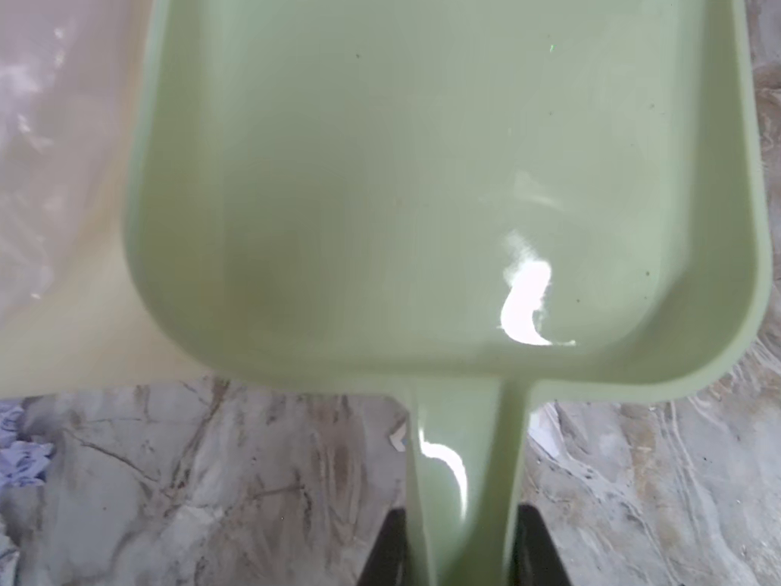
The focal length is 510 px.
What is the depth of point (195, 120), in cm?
10.5
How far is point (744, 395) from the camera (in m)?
0.255
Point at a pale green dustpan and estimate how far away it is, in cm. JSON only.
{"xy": [430, 126], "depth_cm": 11.9}
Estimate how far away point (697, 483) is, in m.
0.254
